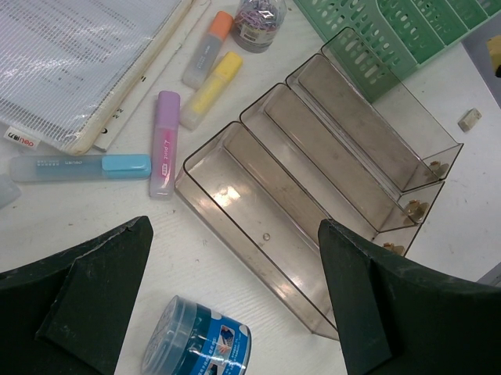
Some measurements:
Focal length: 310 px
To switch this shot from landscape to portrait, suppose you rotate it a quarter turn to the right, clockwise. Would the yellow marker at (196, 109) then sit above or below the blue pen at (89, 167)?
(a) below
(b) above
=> a
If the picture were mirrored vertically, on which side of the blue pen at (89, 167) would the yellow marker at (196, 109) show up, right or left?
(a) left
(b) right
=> b
